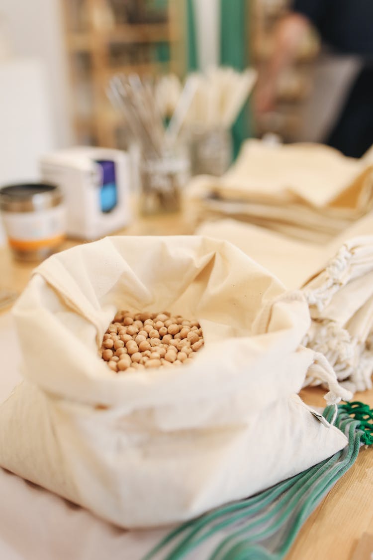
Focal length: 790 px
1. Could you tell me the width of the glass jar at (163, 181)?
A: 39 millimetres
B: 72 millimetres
B: 72 millimetres
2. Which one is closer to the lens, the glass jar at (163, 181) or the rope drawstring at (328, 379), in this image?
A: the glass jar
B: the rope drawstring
B: the rope drawstring
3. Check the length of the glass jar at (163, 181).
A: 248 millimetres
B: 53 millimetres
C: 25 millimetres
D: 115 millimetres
D: 115 millimetres
